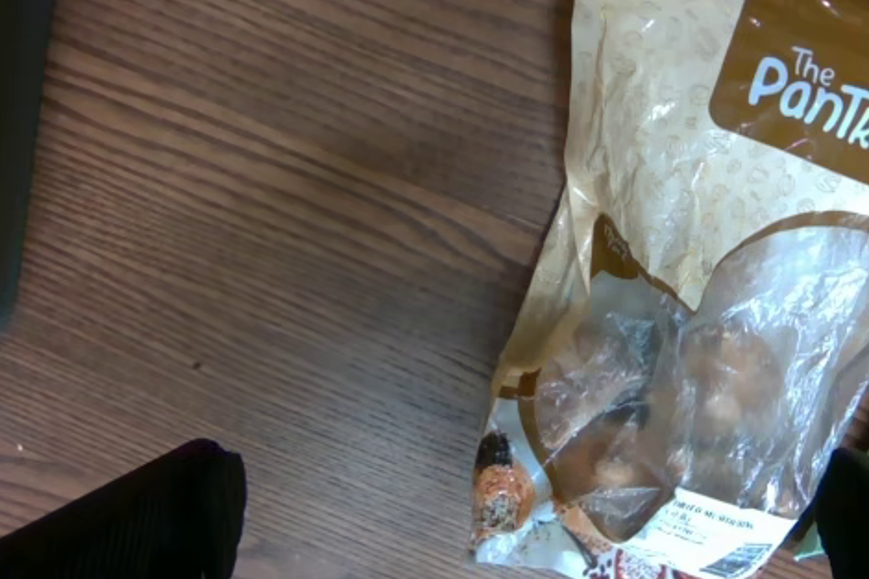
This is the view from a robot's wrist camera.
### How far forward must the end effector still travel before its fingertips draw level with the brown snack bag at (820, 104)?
9.0 centimeters.

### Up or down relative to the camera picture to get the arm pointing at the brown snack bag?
Up.

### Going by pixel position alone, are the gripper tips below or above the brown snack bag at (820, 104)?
Below.

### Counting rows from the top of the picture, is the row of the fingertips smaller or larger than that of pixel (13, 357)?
Larger.

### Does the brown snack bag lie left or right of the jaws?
Right.

